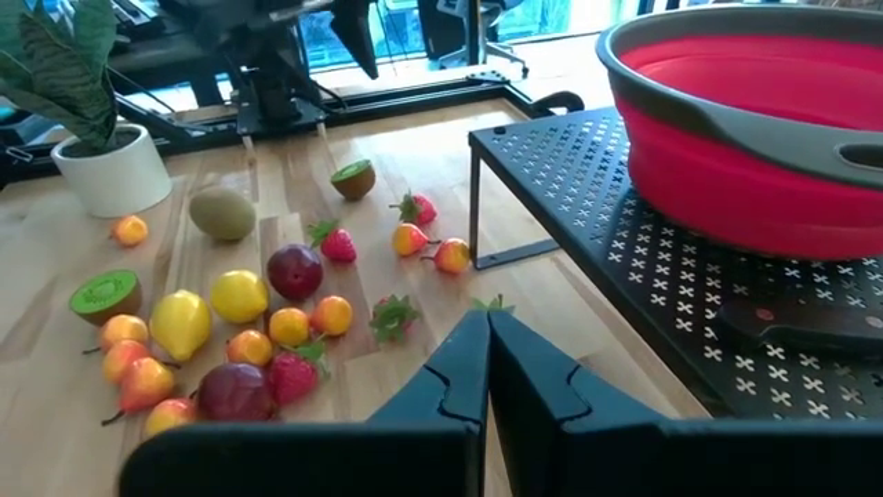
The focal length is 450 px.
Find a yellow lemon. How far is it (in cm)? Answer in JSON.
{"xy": [240, 294], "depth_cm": 36.1}
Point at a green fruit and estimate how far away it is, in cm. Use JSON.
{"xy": [222, 211], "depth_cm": 45.4}
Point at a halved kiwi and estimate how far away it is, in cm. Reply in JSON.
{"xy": [105, 297], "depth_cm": 36.6}
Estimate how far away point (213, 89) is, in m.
0.925
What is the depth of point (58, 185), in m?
0.583
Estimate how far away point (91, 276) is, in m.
0.436
